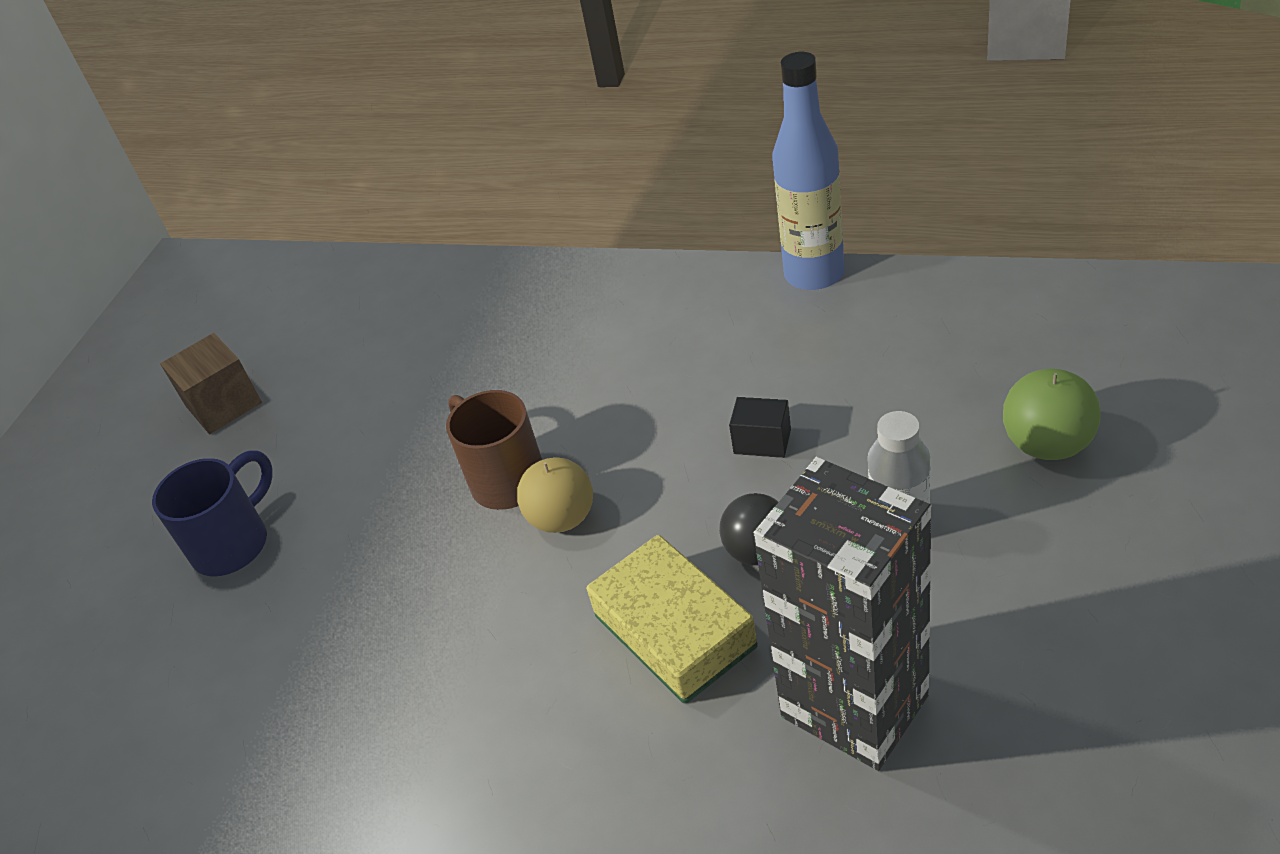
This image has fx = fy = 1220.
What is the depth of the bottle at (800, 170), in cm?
110.6
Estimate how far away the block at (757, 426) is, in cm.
102.0
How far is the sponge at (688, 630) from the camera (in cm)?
94.1
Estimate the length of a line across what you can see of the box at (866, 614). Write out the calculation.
Physical span ≈ 10.5 cm
Opposite edges: (766, 614), (929, 614)
Span in the image = 929 - 766 = 163 px
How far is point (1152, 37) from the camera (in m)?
3.023
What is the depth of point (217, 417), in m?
1.181
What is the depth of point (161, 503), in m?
1.033
